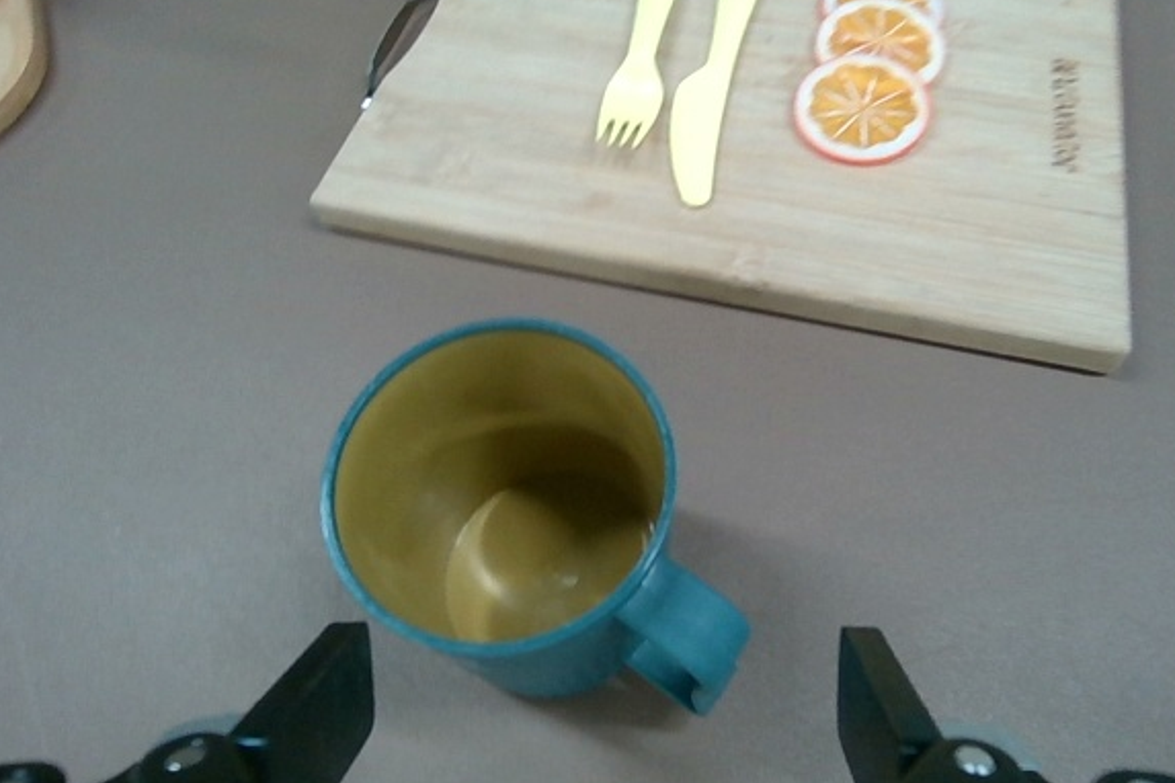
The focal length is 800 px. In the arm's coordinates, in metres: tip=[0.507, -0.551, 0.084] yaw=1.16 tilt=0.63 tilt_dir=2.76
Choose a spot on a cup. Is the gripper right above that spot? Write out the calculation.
Cup: pixel (501, 511)
Spot straight below the gripper: (631, 727)
Error right in the picture ≈ -0.044 m
Error up in the picture ≈ 0.069 m
Picture right, in the arm's axes = (cos(yaw), sin(yaw)) = (cos(1.16), sin(1.16)) = (0.399, 0.917)
Picture up, in the arm's axes = (-sin(yaw), cos(yaw)) = (-0.917, 0.399)
Move = error right * picture right + error up * picture up = -0.044 * (0.399, 0.917) + 0.069 * (-0.917, 0.399) = (-0.081, -0.013) m
New position = tip + move = (0.507, -0.551) + (-0.081, -0.013) = (0.426, -0.564) m
Length of the move = sqrt((-0.081)^2 + (-0.013)^2) = 0.082 m
Lined up (within 0.02 m)? 0.082 >= 0.02, so no
